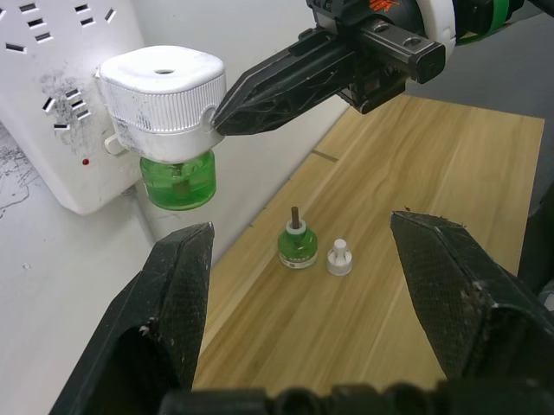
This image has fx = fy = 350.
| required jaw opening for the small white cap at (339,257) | 2.6 centimetres |
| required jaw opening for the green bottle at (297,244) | 4.0 centimetres |
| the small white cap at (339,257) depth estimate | 36.4 centimetres |
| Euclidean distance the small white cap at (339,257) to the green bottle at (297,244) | 4.7 centimetres |
